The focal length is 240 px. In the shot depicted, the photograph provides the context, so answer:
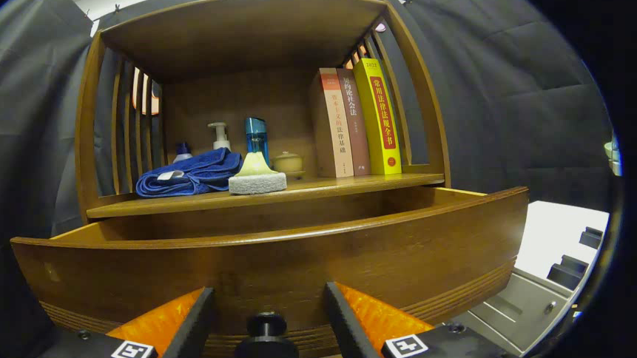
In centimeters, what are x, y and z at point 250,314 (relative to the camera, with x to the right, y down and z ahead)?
(-4.1, 10.5, 13.4)

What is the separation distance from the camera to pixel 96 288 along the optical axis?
106mm

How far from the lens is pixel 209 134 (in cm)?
64.4

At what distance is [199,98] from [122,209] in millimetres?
511

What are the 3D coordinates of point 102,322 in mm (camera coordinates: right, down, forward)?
(-173, 140, 104)

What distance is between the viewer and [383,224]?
0.16 m

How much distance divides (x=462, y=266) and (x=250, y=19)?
58.8 centimetres

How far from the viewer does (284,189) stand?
33.0 centimetres

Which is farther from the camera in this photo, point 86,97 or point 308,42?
point 308,42

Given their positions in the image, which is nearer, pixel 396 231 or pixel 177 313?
pixel 177 313

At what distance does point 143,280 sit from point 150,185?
1.076ft

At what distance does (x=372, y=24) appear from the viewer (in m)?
0.46

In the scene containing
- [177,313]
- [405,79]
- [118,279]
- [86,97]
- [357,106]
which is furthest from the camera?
[405,79]

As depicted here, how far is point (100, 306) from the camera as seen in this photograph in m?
0.11

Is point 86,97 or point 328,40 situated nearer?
point 86,97

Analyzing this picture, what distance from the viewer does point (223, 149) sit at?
0.49 metres

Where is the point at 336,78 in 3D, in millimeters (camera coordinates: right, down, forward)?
(54, -268, 525)

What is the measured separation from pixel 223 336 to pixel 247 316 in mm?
31

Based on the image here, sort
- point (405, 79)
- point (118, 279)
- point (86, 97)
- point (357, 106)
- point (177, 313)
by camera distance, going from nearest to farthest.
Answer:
point (177, 313) < point (118, 279) < point (86, 97) < point (357, 106) < point (405, 79)

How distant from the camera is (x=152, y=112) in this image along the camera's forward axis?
54.5cm

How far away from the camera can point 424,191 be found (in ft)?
1.21

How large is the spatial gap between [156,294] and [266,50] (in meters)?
0.66

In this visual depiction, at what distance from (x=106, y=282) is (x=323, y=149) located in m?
0.55
